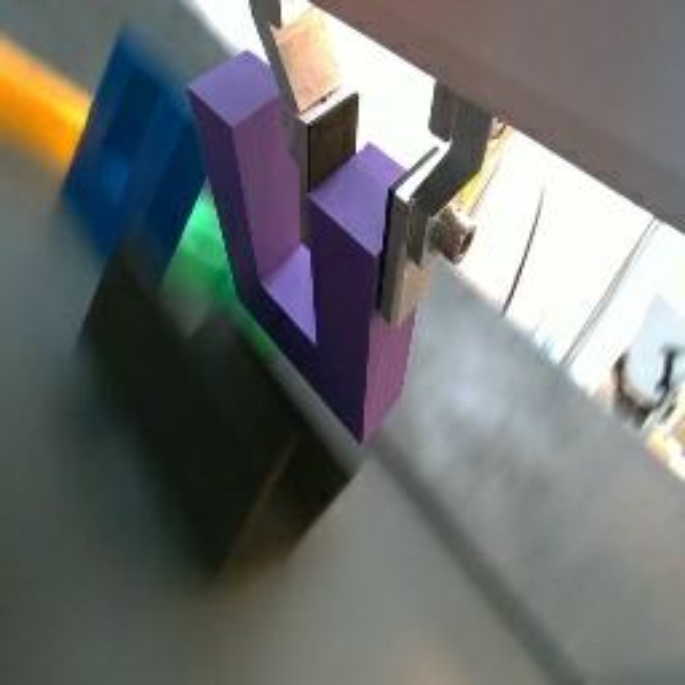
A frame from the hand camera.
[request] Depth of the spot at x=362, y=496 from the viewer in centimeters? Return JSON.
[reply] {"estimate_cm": 29}
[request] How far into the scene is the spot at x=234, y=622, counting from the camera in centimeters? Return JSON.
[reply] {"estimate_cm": 15}
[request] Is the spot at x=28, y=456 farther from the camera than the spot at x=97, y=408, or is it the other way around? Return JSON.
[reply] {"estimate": "spot at x=97, y=408"}
